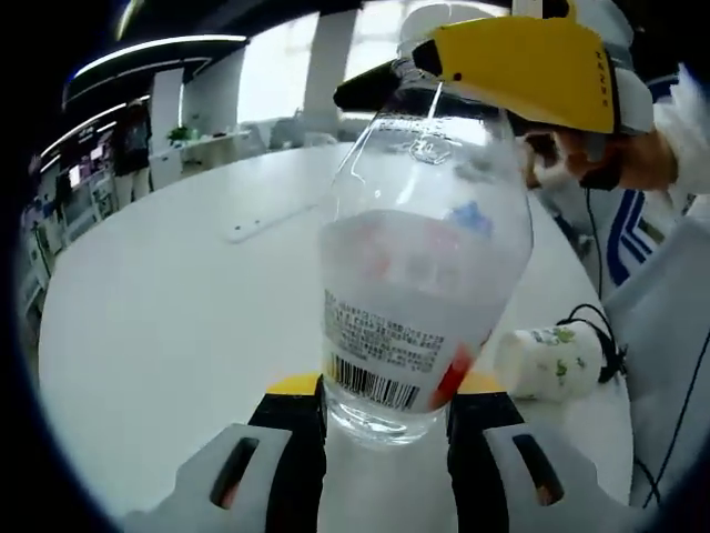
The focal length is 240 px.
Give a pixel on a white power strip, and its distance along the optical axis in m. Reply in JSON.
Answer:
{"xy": [272, 220], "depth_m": 0.352}

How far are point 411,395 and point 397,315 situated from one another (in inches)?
1.32

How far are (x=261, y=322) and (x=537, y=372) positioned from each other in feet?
0.75

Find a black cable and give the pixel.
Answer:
(605, 333)

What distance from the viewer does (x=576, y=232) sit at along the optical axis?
47.45 inches

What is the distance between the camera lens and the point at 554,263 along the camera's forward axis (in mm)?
374

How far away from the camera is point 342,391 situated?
8.2 centimetres

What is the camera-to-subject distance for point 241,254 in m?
0.27

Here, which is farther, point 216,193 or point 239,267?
point 216,193

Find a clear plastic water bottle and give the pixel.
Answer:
[416, 300]

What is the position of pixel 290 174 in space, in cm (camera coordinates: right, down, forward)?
(-24.3, -27.7, 58.2)

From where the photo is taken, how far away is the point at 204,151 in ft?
8.39

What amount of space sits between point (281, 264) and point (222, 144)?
3.41 meters

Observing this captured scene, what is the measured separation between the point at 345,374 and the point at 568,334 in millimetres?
176

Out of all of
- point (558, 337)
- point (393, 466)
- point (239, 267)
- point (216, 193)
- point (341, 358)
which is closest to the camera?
point (341, 358)

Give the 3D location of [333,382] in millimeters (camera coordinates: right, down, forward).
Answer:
(-17, 42, 84)

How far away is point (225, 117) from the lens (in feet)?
9.91

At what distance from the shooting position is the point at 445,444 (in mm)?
127

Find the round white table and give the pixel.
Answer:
(166, 310)

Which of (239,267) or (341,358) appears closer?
(341,358)

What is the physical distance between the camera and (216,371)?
0.14 m
